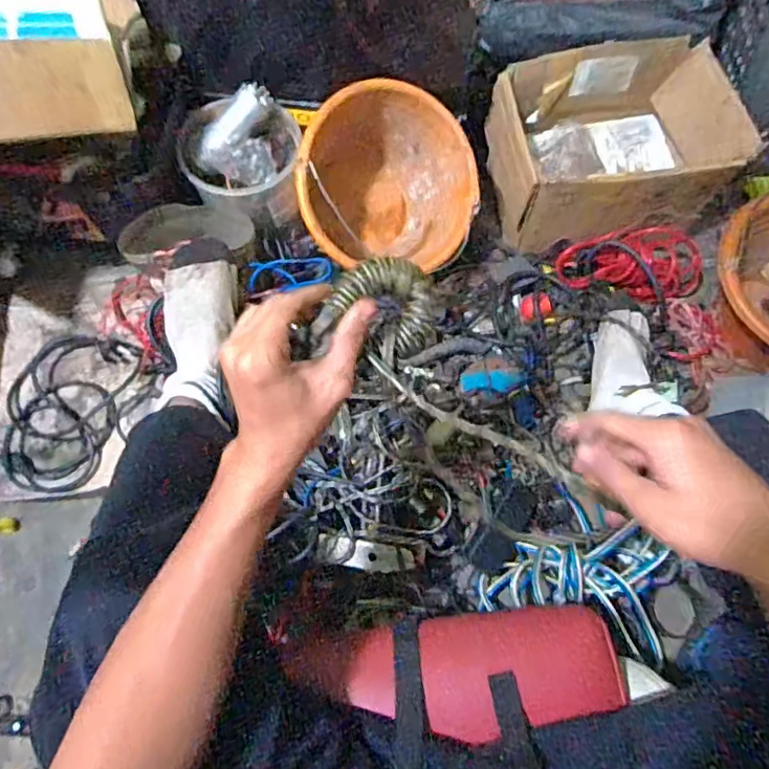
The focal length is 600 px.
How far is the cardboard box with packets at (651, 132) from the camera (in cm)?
86.5
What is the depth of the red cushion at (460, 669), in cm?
56.7
